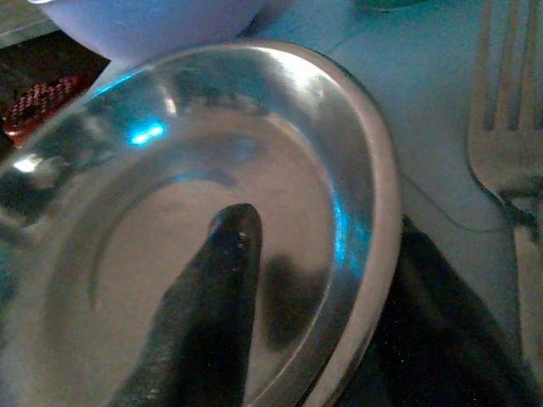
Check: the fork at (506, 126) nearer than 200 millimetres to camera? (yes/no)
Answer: Yes.
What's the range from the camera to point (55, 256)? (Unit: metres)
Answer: 0.155 metres.
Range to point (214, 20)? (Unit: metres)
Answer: 0.154 metres.
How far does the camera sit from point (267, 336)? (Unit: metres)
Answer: 0.098 metres.
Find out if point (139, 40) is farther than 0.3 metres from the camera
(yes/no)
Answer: No.
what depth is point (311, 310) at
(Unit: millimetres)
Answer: 96 millimetres.
